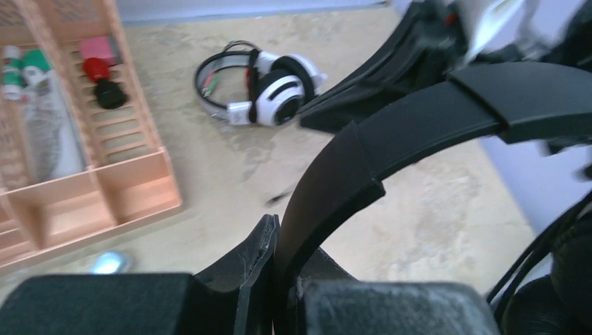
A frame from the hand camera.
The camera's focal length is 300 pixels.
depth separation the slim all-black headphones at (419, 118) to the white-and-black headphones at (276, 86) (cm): 40.9
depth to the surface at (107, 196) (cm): 37.6
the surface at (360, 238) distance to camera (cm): 52.9
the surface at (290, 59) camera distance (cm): 50.6
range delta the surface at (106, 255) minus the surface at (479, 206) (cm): -29.9
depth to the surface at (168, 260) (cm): 41.8
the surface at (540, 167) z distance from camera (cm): 65.0
